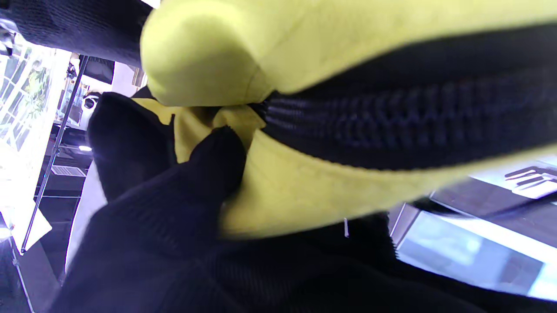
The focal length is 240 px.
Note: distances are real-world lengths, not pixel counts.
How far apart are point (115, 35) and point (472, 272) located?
1.726 ft

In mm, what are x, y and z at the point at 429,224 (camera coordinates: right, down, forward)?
(270, 105, 397)

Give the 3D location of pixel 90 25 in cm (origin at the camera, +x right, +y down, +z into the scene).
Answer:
(-10.9, -8.3, 14.4)

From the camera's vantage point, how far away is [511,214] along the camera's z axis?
0.353 meters

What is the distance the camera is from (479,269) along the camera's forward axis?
14.07 inches

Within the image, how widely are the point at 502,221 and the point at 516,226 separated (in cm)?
1.7

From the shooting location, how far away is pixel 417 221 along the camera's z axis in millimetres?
406

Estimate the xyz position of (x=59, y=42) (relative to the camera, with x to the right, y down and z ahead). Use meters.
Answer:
(-0.136, -0.077, 0.151)

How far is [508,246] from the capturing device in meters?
0.348

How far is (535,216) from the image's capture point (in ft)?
1.119

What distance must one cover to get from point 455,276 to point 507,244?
0.285 ft

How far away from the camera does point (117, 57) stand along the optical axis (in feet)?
0.558

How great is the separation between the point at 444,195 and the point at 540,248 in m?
0.132

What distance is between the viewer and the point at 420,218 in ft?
1.327

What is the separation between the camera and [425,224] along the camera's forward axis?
399 millimetres

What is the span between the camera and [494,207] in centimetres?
36.3
